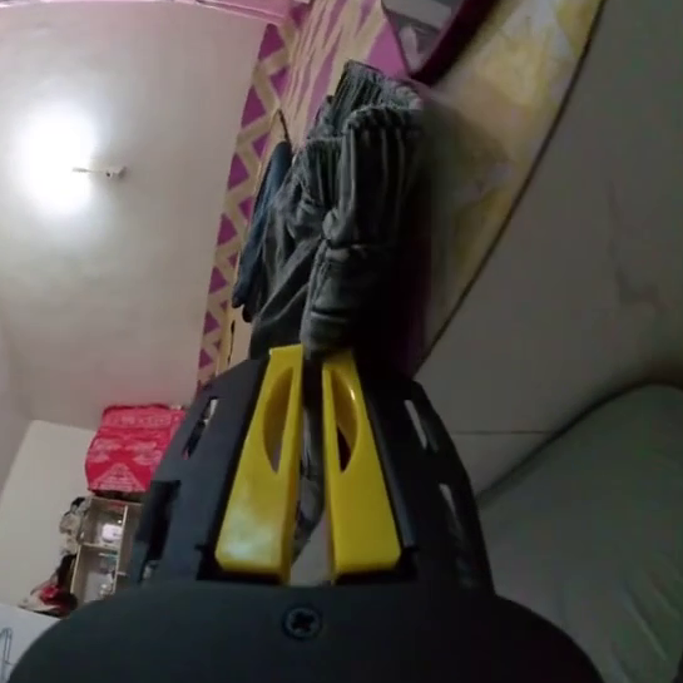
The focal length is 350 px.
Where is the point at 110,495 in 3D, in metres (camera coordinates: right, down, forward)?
(-1.962, 1.327, 2.446)

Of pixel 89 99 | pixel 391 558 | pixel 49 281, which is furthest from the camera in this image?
pixel 49 281

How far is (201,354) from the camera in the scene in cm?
261.7

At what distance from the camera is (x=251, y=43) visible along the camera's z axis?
1.355 meters

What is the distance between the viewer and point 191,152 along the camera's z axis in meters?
1.658

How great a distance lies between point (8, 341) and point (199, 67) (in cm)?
255.4

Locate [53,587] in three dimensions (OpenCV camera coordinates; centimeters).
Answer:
(-209.7, 182.7, 165.3)

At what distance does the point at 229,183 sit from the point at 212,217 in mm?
241

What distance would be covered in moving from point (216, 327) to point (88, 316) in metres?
0.988

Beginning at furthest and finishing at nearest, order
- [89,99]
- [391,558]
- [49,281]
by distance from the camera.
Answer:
[49,281], [89,99], [391,558]

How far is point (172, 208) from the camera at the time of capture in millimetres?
1841

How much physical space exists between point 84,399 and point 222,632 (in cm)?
353.9

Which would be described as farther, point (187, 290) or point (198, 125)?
point (187, 290)

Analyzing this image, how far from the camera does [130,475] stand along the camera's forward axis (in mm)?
2462

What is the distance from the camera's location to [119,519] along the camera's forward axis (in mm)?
2421

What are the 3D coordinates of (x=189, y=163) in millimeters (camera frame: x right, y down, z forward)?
(-822, -992, 1696)

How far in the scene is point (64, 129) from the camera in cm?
136.3

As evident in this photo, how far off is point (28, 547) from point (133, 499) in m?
1.093

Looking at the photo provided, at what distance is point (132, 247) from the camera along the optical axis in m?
1.931

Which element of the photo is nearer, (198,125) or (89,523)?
(198,125)

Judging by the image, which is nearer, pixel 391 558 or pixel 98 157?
pixel 391 558

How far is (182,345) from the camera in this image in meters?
2.532

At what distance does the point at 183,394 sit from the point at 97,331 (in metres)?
0.934
